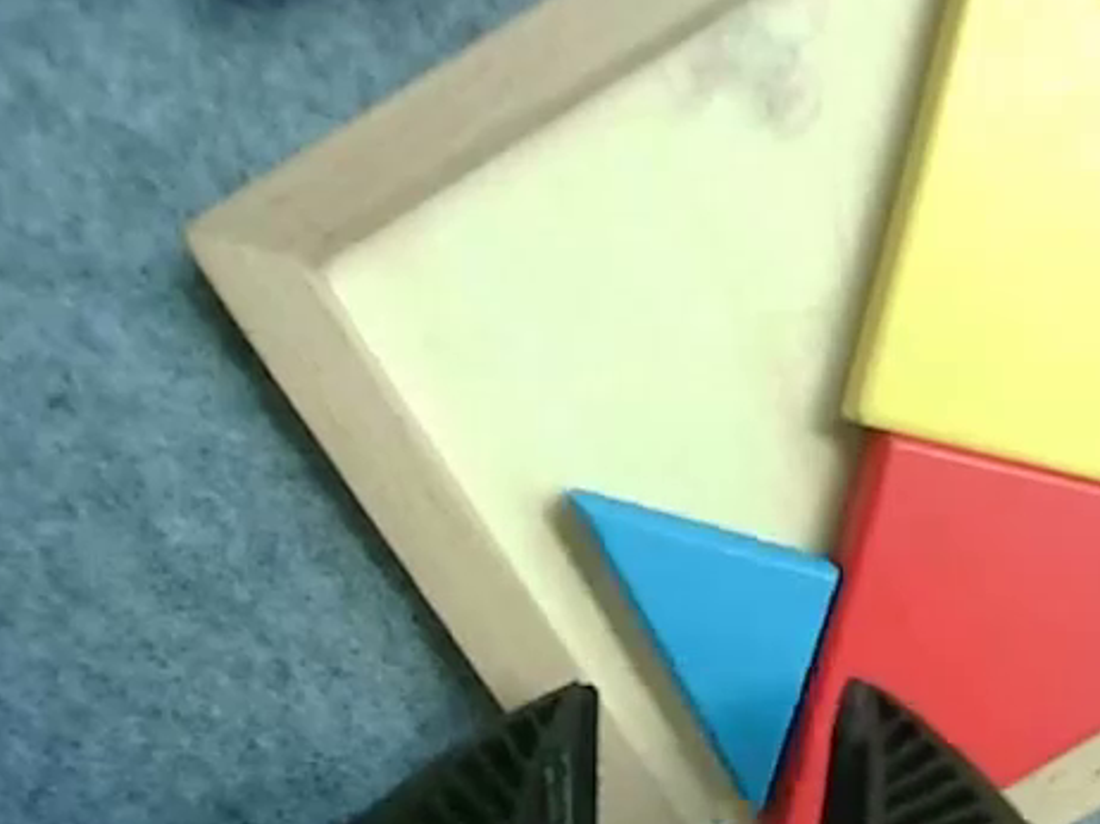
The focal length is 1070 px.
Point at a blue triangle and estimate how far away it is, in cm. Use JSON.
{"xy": [715, 622], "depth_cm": 13.3}
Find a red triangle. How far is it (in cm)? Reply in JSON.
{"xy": [1048, 634], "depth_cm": 13.4}
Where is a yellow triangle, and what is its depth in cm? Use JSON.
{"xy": [1096, 277], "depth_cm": 12.7}
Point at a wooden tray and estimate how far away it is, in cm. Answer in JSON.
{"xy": [441, 541], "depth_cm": 13.0}
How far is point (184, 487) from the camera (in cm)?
13.1
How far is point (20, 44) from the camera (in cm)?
12.0
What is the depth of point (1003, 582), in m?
0.132
